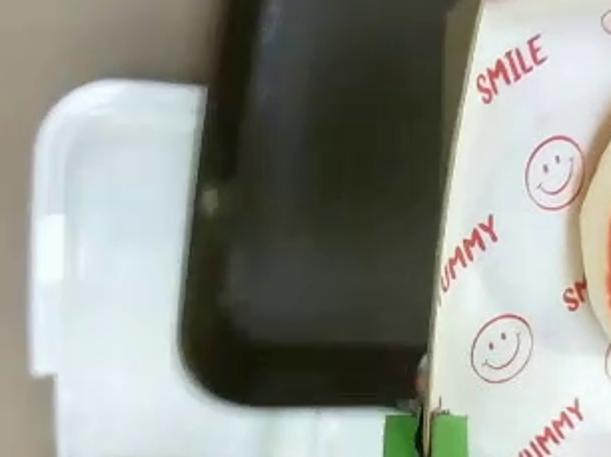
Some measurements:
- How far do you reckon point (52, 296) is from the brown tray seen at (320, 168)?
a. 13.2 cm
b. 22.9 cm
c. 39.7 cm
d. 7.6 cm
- b.
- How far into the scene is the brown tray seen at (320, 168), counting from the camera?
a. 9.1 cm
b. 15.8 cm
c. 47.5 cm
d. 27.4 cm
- d.
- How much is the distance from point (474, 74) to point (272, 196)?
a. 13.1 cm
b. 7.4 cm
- a.
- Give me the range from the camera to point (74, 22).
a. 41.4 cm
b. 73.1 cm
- a.
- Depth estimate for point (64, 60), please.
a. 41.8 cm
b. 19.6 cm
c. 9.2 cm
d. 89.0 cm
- a.
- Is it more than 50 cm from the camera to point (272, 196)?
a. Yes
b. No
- b.
